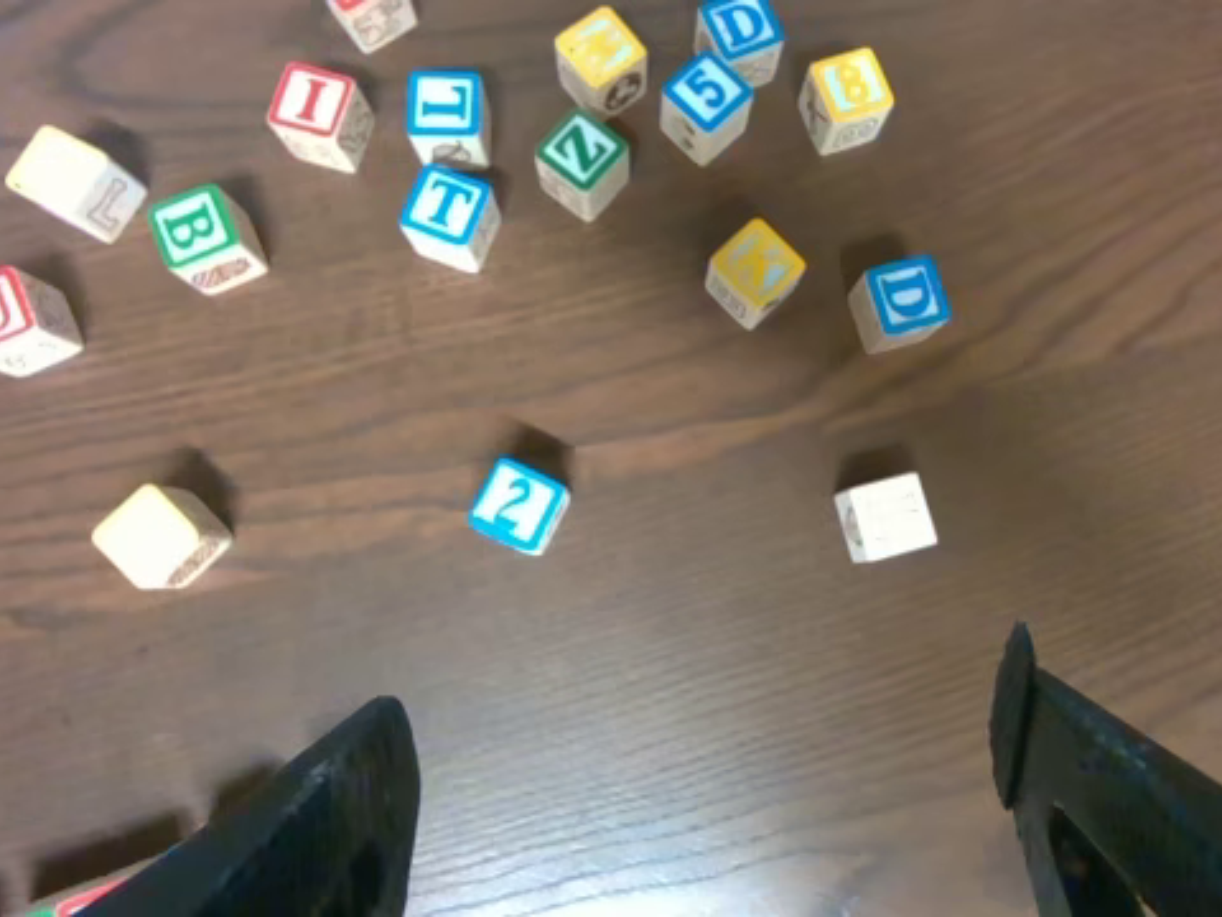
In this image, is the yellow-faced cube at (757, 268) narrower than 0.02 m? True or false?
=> false
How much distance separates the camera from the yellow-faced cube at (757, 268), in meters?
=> approx. 0.346 m
